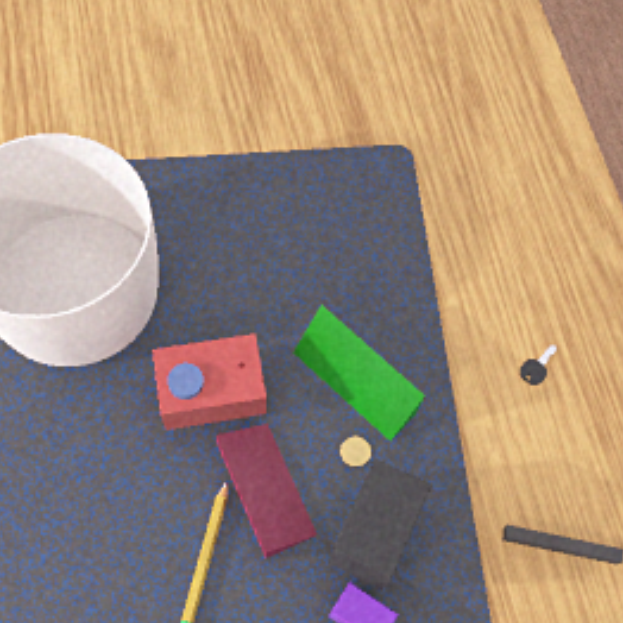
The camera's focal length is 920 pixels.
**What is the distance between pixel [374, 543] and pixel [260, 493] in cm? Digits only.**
10.8

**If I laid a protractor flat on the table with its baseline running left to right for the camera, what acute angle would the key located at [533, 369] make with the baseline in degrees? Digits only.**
48

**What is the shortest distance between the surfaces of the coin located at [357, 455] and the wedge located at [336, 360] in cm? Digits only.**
1.5

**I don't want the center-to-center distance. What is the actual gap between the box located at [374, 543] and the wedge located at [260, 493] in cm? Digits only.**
1.7

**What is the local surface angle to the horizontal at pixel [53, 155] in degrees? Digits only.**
89

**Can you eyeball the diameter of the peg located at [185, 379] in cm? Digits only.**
2.8

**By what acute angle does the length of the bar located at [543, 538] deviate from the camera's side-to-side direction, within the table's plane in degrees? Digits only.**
11

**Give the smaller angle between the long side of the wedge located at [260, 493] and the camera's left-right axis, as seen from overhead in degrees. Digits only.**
66

